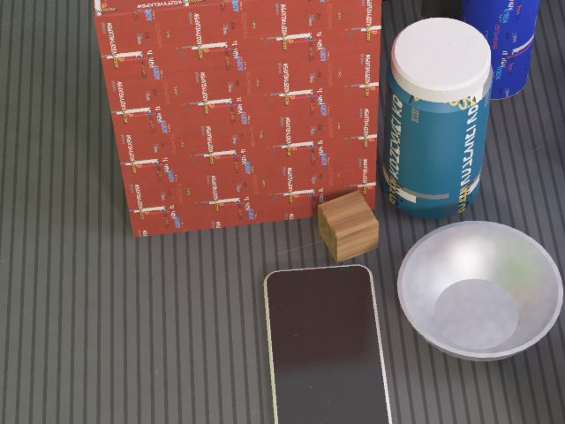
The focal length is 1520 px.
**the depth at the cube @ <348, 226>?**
1013 mm

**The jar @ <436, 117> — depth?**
960 mm

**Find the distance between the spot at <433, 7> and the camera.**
1149 mm

